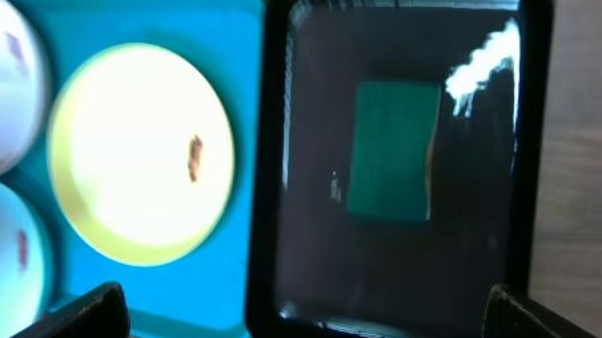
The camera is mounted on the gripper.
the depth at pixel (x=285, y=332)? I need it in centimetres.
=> 34.7 centimetres
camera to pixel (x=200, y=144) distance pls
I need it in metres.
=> 0.359 metres
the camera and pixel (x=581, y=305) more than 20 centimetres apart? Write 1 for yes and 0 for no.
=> 1
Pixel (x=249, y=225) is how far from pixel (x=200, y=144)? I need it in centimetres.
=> 8.3 centimetres
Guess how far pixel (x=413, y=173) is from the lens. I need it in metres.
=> 0.289 metres
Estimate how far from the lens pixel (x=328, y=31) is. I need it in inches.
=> 12.7 inches
